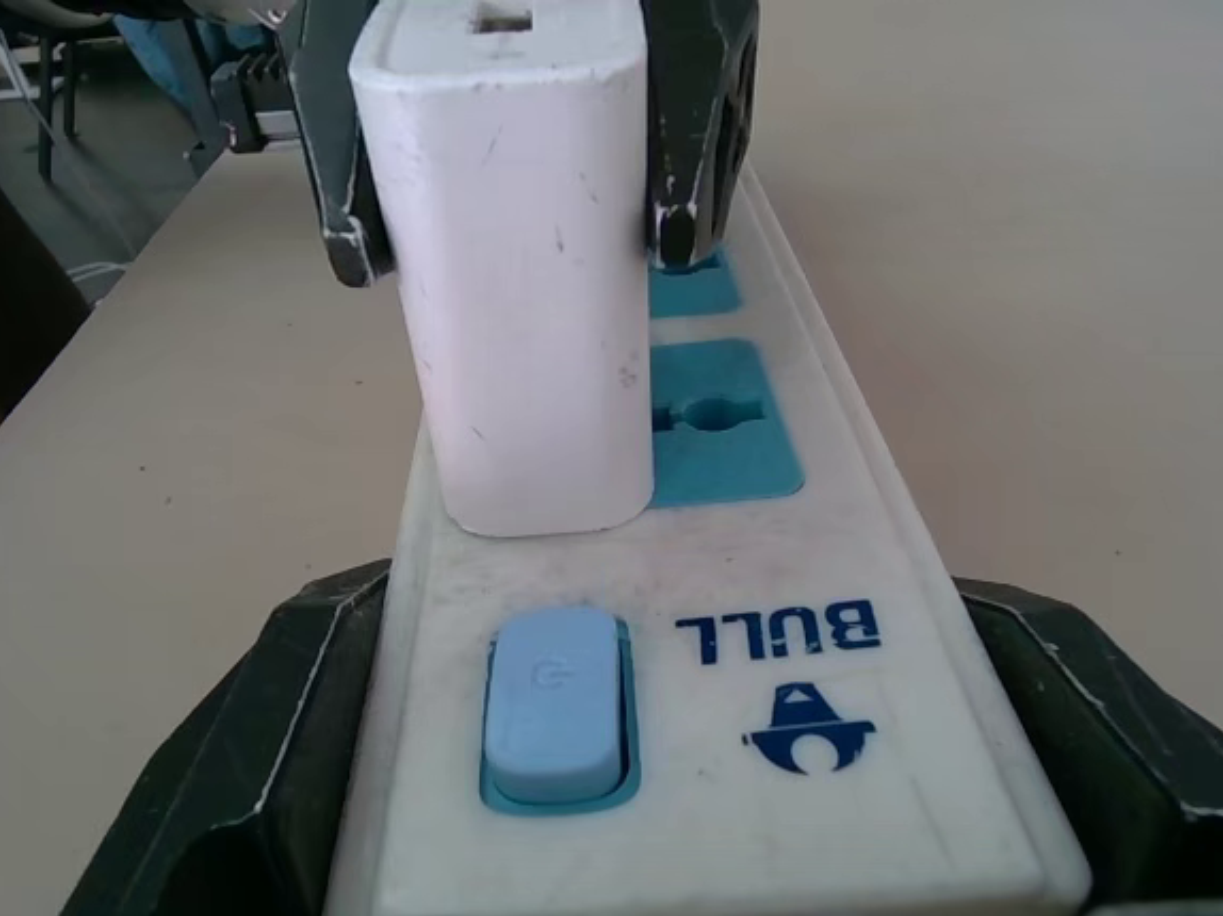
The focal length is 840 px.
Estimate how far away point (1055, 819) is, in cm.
6.3
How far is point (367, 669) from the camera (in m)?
0.08
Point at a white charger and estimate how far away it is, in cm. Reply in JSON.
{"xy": [529, 299], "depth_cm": 7.3}
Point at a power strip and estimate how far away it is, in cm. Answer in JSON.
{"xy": [772, 704], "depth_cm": 7.1}
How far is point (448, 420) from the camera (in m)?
0.08
